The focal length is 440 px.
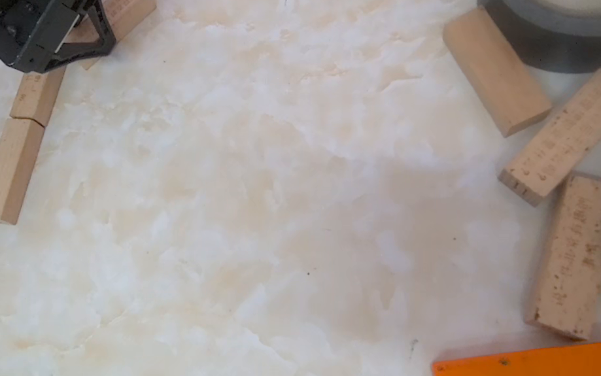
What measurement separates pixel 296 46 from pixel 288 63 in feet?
0.047

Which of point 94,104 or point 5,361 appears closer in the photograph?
point 5,361

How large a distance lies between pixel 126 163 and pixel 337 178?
0.152 metres

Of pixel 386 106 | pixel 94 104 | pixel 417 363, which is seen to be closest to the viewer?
pixel 417 363

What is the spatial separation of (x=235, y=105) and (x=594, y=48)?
0.695 feet

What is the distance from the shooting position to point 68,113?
13.32 inches

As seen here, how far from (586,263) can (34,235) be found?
1.126 feet

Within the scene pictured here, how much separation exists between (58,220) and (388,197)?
9.13 inches

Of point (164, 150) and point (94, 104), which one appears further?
point (94, 104)

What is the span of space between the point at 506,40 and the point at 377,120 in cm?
8.4

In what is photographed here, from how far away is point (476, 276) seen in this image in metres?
0.247

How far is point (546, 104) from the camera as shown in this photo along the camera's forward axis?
261 mm

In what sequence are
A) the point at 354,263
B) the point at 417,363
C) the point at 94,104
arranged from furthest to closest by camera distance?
1. the point at 94,104
2. the point at 354,263
3. the point at 417,363

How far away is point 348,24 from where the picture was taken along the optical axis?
0.318m

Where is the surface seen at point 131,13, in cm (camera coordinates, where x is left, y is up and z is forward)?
(13.2, 12.5, 34.2)

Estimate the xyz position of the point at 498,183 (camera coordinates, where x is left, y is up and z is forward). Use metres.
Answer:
(-0.112, 0.001, 0.263)

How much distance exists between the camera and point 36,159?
32.8cm

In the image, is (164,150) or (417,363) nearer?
(417,363)

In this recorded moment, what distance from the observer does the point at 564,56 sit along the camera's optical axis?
268mm

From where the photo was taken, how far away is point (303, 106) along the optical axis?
0.993 feet

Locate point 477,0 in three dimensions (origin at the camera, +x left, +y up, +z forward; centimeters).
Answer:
(-11.2, 11.1, 30.5)

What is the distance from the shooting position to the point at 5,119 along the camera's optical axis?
348 mm

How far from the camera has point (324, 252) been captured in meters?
0.265
